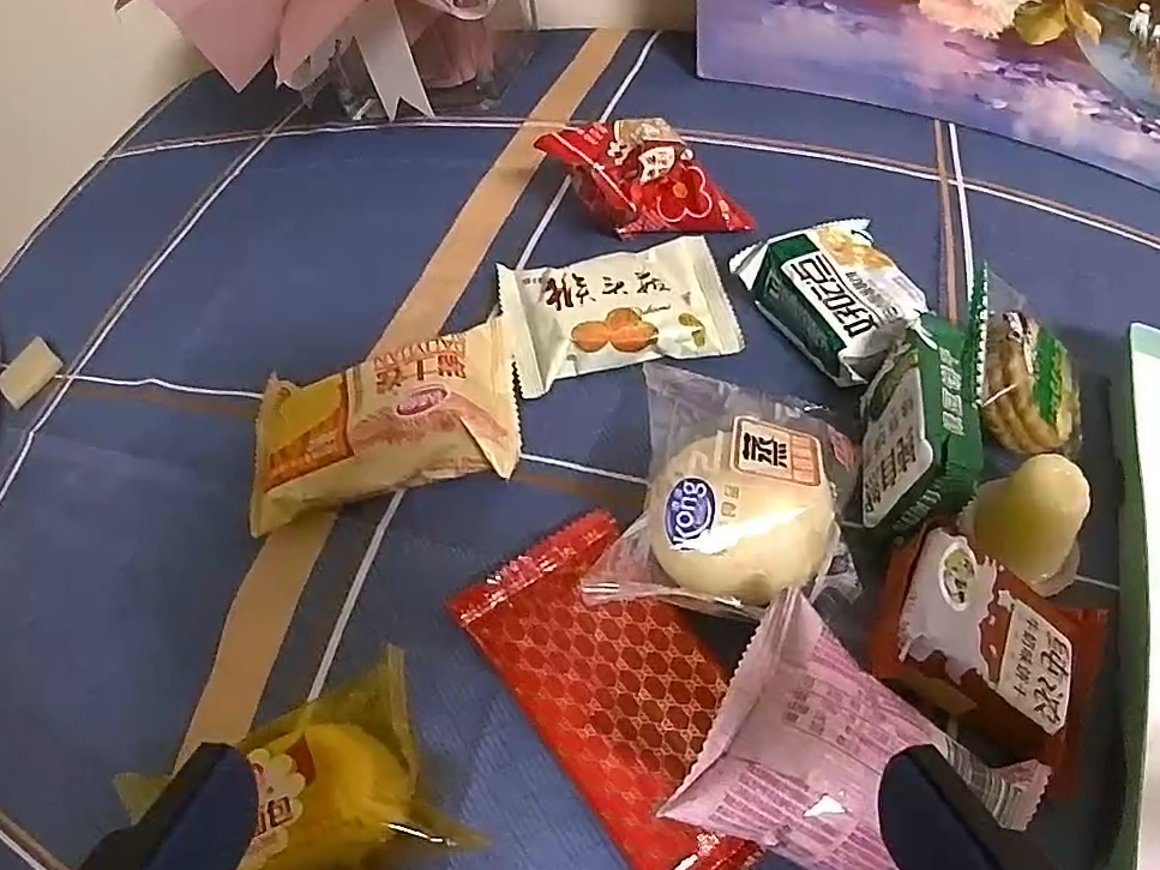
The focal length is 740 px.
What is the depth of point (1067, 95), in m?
0.29
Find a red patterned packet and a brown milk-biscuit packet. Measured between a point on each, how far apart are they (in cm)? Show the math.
Red patterned packet: at (623, 693), depth ≈ 21.3 cm
Brown milk-biscuit packet: at (430, 412), depth ≈ 23.5 cm
Offset in the image plane ≈ 10.6 cm
Depth offset = 23.5 − 21.3 = 2.2 cm
Total distance = √(offset in the image plane² + depth offset²) = √(10.6² + 2.2²) = 10.8 cm
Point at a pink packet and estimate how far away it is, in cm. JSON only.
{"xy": [795, 753], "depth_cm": 15.5}
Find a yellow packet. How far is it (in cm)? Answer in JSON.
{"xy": [342, 807], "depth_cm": 17.8}
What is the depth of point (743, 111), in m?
0.36
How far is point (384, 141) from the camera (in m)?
0.40
